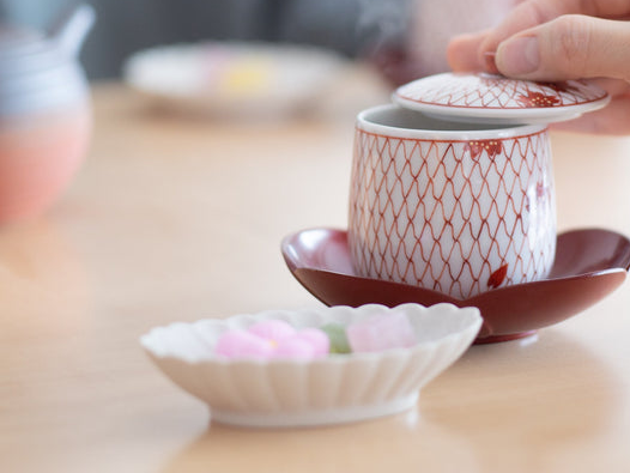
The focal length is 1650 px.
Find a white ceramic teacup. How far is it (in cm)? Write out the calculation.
Location: (449, 202)
Edge pixels: (351, 179), (555, 226)
Span in the image = sqrt((555 - 351)^2 + (226 - 179)^2) = 209 px
True span: about 8.0 cm
Distance = focal length * true span / span in the image = 1650 * 8.0 / 209 = 63.2 cm
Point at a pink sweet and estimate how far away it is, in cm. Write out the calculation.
Location: (273, 341)
Edge pixels: (217, 341), (328, 341)
Span in the image = 328 - 217 = 111 px
True span: about 3.8 cm
Distance = focal length * true span / span in the image = 1650 * 3.8 / 111 = 56.5 cm
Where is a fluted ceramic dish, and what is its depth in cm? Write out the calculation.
Location: (313, 377)
Edge pixels: (169, 377), (466, 349)
Span in the image = sqrt((466 - 169)^2 + (377 - 349)^2) = 298 px
True span: about 10.2 cm
Distance = focal length * true span / span in the image = 1650 * 10.2 / 298 = 56.5 cm
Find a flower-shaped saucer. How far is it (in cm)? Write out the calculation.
Location: (497, 305)
Edge pixels: (294, 274), (619, 284)
Span in the image = sqrt((619 - 294)^2 + (284 - 274)^2) = 325 px
True span: about 12.5 cm
Distance = focal length * true span / span in the image = 1650 * 12.5 / 325 = 63.5 cm
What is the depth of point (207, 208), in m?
0.868
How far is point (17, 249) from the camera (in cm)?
79.7
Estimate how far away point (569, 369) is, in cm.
62.4
